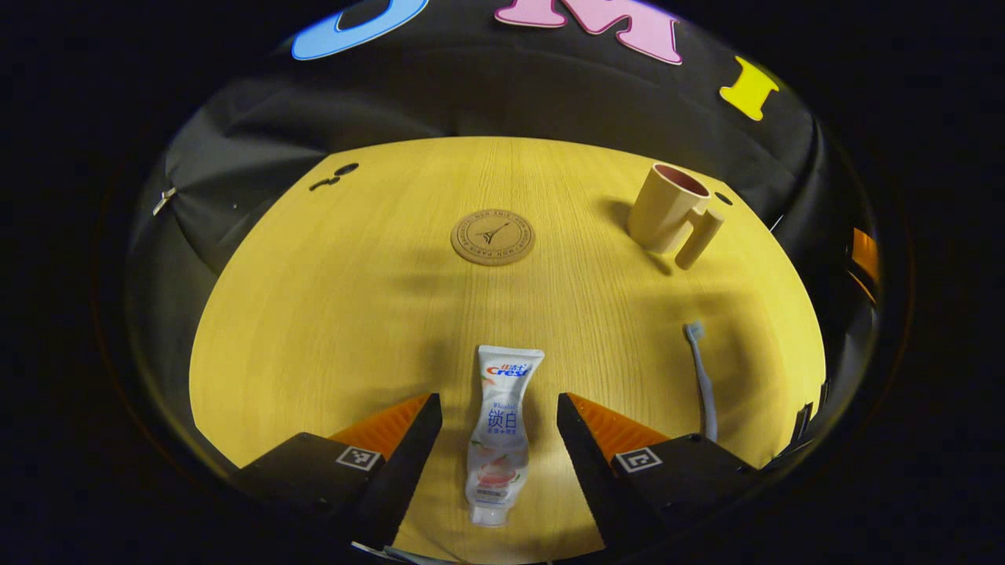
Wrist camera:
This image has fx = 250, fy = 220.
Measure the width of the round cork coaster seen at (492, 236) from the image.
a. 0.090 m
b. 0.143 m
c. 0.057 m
a
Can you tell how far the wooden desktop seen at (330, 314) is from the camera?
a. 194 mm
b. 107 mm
a
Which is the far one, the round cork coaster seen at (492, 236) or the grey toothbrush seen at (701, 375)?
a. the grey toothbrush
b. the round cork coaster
b
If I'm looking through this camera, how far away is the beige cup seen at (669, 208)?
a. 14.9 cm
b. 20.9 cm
b
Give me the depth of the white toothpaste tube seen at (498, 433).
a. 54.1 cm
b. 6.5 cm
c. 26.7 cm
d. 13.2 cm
d
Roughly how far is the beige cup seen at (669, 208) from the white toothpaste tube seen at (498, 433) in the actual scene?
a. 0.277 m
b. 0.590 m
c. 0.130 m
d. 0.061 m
a
